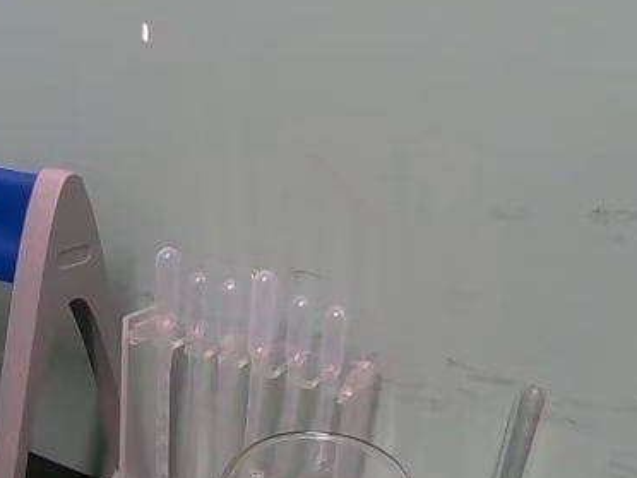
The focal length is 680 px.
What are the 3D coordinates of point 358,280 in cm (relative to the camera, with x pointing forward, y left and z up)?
(42.4, -2.4, -2.6)

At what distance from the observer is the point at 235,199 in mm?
450

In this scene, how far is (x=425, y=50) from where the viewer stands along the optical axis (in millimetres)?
386

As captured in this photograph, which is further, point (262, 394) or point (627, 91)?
point (262, 394)

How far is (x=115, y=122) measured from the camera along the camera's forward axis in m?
0.48

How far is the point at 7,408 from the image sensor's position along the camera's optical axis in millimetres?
387

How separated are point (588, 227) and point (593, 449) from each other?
12.8cm

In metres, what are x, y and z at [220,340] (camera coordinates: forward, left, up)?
(0.407, 0.061, -0.062)

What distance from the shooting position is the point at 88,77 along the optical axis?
483mm

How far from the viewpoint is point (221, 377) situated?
47.6 centimetres

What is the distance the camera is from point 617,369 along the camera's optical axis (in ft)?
1.22

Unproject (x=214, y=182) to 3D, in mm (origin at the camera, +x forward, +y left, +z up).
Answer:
(455, 70, 37)

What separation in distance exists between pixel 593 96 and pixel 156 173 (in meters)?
0.28

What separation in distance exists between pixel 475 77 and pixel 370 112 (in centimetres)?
6.1

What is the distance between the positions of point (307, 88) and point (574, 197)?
16.5 cm

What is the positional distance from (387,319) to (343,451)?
260 millimetres

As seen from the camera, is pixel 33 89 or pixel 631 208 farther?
pixel 33 89

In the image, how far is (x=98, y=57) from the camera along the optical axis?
0.48m

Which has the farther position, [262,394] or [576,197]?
[262,394]

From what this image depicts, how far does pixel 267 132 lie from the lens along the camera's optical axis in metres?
0.43

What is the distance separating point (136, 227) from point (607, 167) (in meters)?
0.31
